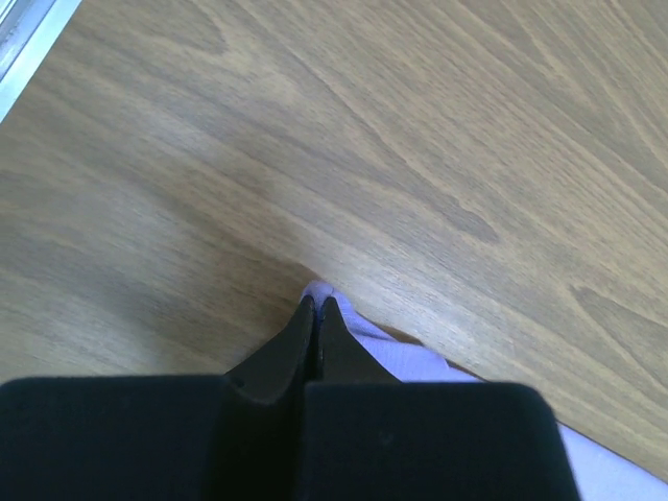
- What distance is the surface at <647, 75> from the camera at?
- About 0.190 meters from the camera.
- Tell me the distance from the camera to the surface at <614, 303>.
- Approximately 0.207 meters.
- Camera distance of the surface at <574, 21>?
- Roughly 0.176 meters from the viewpoint.
- Which of the surface at <531, 120> and the surface at <262, 176> is at the front, depth-wise?
- The surface at <262, 176> is in front.
- From where this photo was taken, how far away is the surface at <291, 206>?
- About 0.156 meters from the camera.
- For the log: distance between the surface at <531, 120> and the surface at <647, 75>?
- Straight line: 0.067 meters.
- What's the camera's distance to the surface at <124, 30>?
- Approximately 0.132 meters.
